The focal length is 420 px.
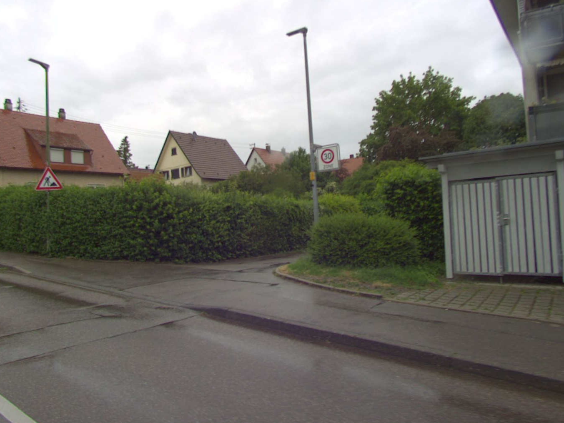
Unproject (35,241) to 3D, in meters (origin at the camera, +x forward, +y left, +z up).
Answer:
(12.99, 8.05, -0.96)

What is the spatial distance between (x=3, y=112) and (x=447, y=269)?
35.9 meters

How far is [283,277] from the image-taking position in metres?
17.6

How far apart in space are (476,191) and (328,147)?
14.0 feet

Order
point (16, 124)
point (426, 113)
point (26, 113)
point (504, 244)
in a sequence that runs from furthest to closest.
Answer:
1. point (426, 113)
2. point (26, 113)
3. point (16, 124)
4. point (504, 244)

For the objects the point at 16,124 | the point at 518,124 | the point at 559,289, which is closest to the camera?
the point at 559,289

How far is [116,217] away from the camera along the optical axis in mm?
12274

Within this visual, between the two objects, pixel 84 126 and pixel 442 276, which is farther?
pixel 84 126

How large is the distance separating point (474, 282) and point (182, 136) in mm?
43050

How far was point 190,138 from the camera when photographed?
157ft

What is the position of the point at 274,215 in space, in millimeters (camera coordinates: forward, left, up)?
(17023, 323, -148)

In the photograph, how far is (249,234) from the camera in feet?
51.6

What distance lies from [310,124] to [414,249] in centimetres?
428

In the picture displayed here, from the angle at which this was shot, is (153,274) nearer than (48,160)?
Yes

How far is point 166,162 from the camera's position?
1837 inches

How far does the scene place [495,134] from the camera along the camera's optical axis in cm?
2958

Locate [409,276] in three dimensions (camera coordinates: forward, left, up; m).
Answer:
(7.94, -2.34, -1.16)

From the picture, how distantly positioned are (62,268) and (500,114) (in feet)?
95.9

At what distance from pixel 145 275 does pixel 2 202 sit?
6.99m

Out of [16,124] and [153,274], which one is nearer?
[153,274]

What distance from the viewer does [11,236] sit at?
46.0 feet

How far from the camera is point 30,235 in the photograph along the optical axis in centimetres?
1294

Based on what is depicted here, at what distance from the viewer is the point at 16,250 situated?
14.1 m
